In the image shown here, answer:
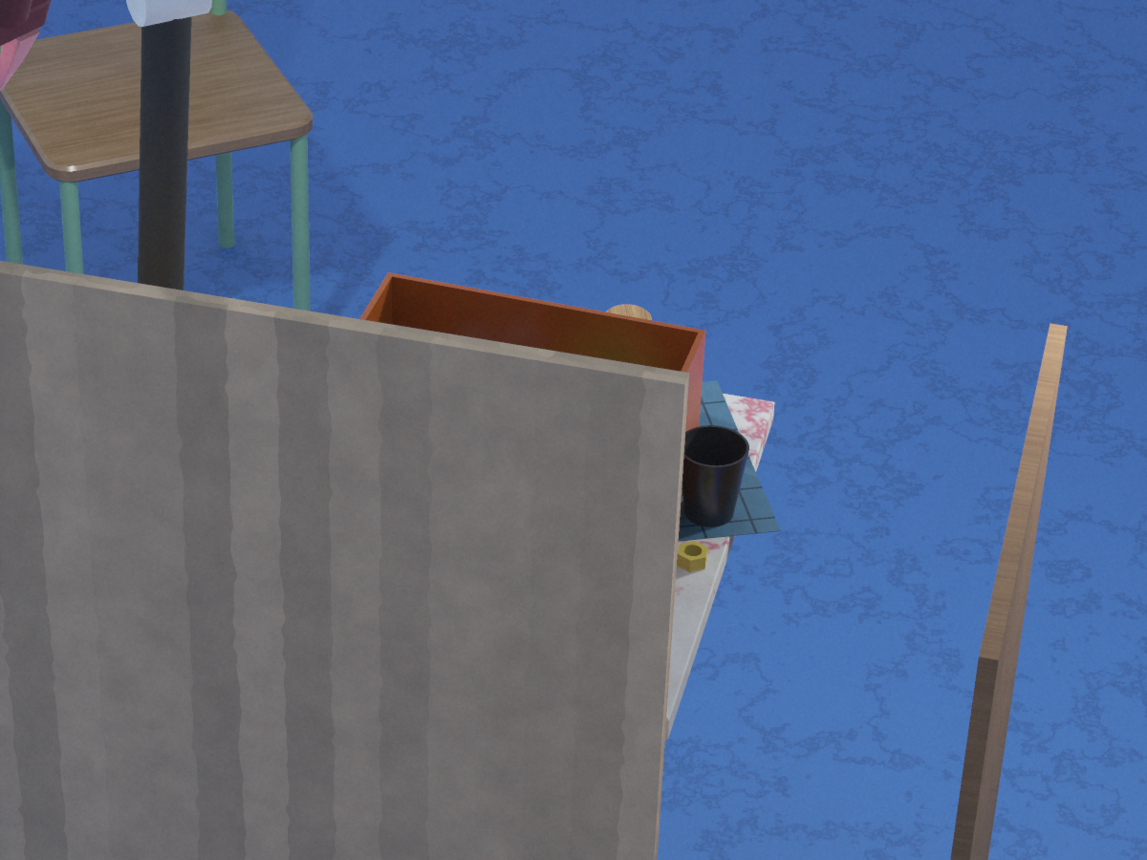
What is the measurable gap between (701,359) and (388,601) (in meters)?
0.596

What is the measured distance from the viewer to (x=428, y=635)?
10.550ft

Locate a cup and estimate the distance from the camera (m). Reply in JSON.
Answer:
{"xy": [712, 474], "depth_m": 3.547}

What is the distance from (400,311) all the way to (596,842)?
729 millimetres

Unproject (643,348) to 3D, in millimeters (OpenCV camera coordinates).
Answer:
(81, -94, 3652)

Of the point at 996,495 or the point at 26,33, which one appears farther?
the point at 996,495

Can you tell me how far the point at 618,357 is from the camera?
3.669 metres

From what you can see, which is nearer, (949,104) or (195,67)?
(195,67)

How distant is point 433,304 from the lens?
3.699 metres

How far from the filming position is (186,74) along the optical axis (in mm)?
3092

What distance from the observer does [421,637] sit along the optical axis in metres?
3.220

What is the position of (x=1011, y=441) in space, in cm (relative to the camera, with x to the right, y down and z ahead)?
(71.5, 1.9, 519.4)

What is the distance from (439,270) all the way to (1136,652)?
1467 mm

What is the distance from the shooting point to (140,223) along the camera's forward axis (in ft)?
10.575

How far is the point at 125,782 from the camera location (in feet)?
11.271

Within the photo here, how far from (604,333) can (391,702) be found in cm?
58.7

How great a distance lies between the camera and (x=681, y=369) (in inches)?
143.88

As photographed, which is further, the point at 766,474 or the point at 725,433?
the point at 766,474
